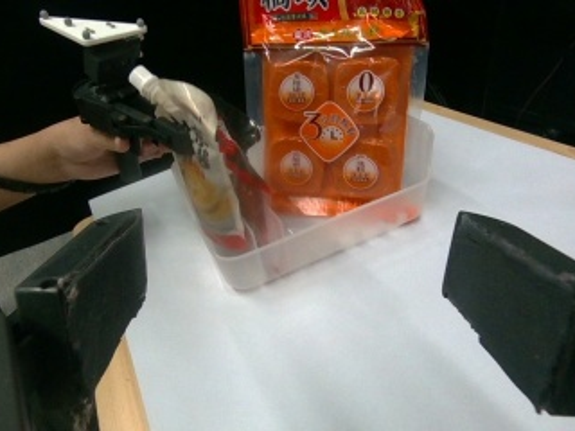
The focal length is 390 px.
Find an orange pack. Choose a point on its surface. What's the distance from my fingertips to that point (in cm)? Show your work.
Where the fingertips would meet: at (287, 237), depth ≈ 11.2 cm
Orange pack: at (335, 51), depth ≈ 37.1 cm
Ahead = object depth - fingertip depth = 37.1 - 11.2 = 25.9 cm
Right of the fingertips ≈ 6.6 cm
Down from the fingertips ≈ -16.3 cm
Distance = √(ahead² + right² + down²) = √(25.9² + 6.6² + (-16.3)²) = 31.3 cm
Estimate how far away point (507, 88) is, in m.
1.368
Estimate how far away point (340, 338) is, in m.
0.307
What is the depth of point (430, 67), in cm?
150.8
